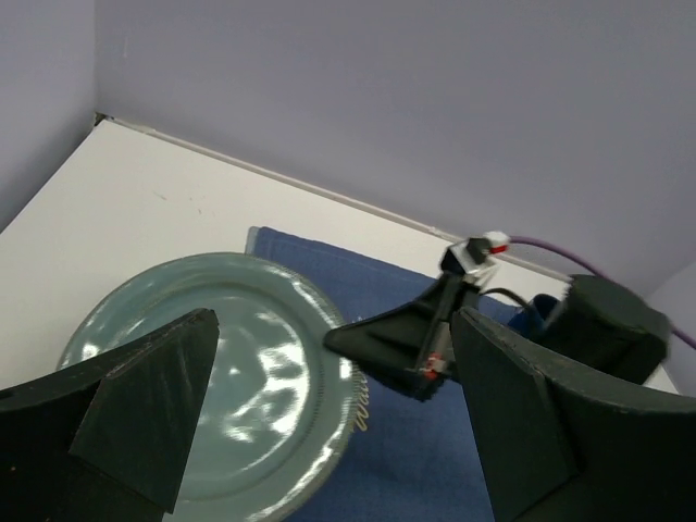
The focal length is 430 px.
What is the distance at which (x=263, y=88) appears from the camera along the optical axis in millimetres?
649

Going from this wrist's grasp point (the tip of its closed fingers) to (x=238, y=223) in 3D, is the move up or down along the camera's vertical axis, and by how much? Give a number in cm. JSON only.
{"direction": "up", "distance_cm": 8.0}

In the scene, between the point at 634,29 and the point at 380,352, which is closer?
the point at 380,352

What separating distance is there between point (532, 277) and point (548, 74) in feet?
1.27

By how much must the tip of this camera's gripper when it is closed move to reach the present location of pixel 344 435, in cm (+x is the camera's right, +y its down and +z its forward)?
(0.1, 10.5, 15.7)

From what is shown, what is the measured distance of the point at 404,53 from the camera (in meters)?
0.61

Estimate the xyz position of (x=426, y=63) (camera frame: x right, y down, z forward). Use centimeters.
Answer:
(11.1, -29.8, 61.9)

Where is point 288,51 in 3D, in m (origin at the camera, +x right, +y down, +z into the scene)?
(-0.090, -0.310, 0.609)

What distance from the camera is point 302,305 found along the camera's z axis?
0.36m

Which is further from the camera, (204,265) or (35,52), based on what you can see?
(35,52)

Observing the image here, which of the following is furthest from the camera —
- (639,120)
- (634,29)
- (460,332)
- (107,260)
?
(639,120)

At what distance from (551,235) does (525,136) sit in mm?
242

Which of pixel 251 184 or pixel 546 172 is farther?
pixel 546 172

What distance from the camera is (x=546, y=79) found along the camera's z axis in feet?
2.07

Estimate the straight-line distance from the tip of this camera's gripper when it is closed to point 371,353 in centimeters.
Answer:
19.0

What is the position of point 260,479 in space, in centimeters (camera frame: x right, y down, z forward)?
(-6.2, 14.5, 28.8)

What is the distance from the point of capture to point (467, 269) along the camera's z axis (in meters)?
0.36

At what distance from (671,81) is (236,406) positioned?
751mm

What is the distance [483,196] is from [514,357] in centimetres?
73.5

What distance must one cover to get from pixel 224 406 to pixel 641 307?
0.31m

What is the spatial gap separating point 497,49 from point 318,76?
0.859 ft

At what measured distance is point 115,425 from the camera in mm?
87

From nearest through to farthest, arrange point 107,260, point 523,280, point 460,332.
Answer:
point 460,332
point 107,260
point 523,280

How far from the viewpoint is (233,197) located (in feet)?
2.13

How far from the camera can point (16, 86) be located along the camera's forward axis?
45.5 cm

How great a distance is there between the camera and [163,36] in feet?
1.95

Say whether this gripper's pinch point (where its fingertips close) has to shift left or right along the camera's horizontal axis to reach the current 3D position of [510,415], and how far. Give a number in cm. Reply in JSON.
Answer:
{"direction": "right", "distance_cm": 4.3}
